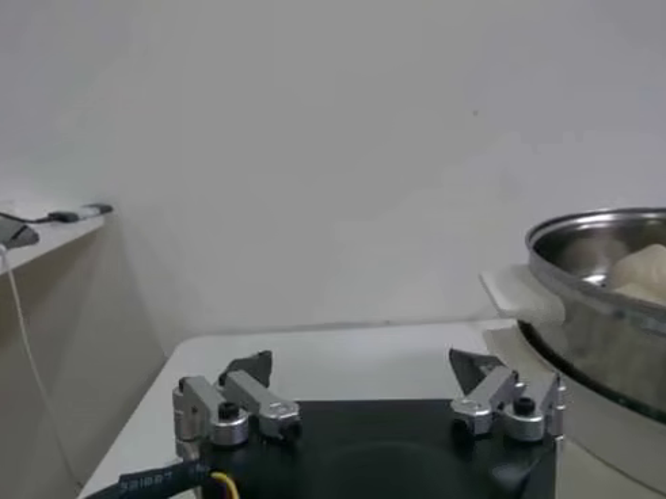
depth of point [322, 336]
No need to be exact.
Around 700 mm.
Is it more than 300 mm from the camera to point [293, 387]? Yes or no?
Yes.
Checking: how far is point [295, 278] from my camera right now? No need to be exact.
Around 713 mm.
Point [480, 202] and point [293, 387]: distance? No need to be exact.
Around 379 mm.
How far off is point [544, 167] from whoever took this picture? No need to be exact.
Around 650 mm.
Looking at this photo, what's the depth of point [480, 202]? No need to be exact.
Around 669 mm.
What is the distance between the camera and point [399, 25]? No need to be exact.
Around 603 mm.
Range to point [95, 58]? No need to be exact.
Around 631 mm.
